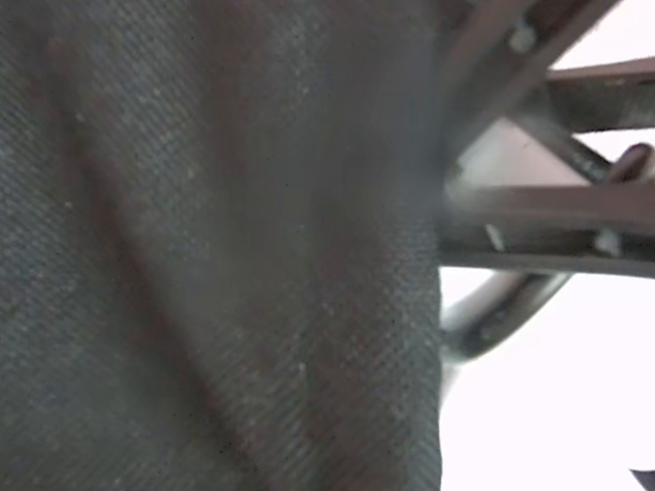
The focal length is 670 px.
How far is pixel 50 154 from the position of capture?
3.43 inches

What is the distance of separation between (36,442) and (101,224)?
0.03 m

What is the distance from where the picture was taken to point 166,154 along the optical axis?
84 mm

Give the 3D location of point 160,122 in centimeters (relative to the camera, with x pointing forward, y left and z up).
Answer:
(8.4, 1.9, 1.4)

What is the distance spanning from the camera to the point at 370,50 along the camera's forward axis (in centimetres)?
7.9

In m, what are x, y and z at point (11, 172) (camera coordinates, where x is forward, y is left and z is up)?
(0.087, 0.038, 0.008)

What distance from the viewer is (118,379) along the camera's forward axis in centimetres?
8.9

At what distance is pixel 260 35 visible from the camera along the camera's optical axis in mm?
82

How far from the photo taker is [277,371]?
82 millimetres

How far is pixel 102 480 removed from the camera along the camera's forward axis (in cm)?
9.0

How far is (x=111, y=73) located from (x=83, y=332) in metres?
0.03

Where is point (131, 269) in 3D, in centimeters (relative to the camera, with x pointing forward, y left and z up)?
(8.7, 2.4, -0.3)

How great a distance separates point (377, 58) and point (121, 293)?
0.04m

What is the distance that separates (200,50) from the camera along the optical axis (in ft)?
0.28

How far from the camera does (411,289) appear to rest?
7.5cm
